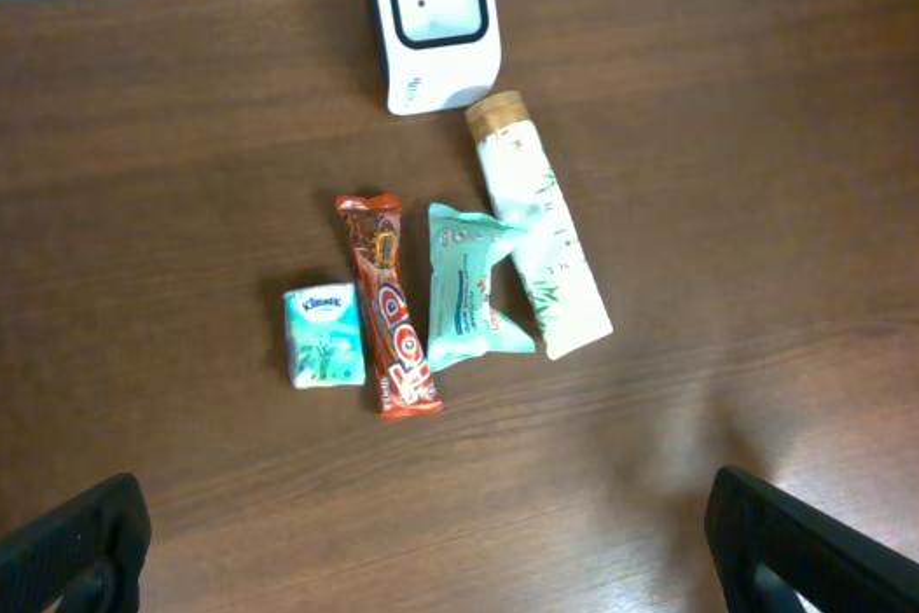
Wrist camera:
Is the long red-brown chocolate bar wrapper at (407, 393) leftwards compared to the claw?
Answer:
Yes
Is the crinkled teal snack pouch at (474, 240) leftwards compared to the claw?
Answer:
No
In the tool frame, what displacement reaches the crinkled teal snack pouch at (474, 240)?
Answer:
Right by 3.1 cm; down by 7.3 cm; forward by 32.8 cm
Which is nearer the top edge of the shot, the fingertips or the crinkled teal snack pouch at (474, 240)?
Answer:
The crinkled teal snack pouch at (474, 240)
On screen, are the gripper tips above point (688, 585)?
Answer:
Yes
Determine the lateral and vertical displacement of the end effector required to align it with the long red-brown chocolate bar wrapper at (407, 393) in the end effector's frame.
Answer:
Left by 1.8 cm; down by 18.0 cm
